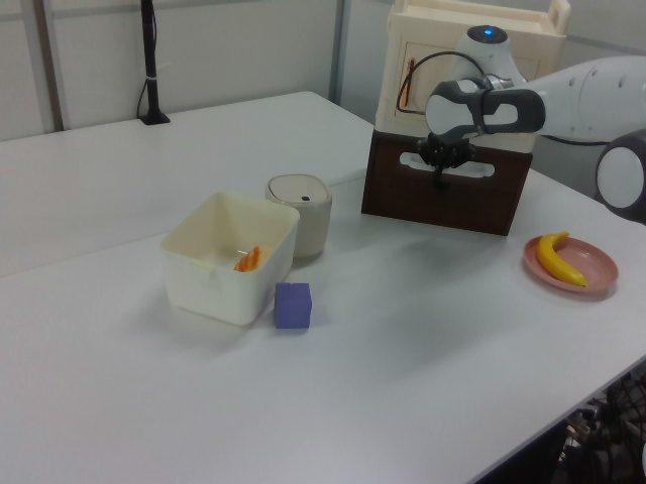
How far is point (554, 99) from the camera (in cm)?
82.0
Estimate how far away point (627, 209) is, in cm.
67.5
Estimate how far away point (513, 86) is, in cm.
100.2
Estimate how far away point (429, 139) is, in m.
1.228
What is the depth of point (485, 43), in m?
1.008
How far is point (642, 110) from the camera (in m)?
0.713
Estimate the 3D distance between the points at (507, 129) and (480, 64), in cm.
19.8
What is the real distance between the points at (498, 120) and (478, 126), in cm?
4.3
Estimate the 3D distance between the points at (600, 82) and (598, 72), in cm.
2.0
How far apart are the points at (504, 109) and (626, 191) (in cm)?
25.9
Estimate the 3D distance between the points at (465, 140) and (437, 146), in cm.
6.5
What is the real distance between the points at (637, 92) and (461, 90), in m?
0.305
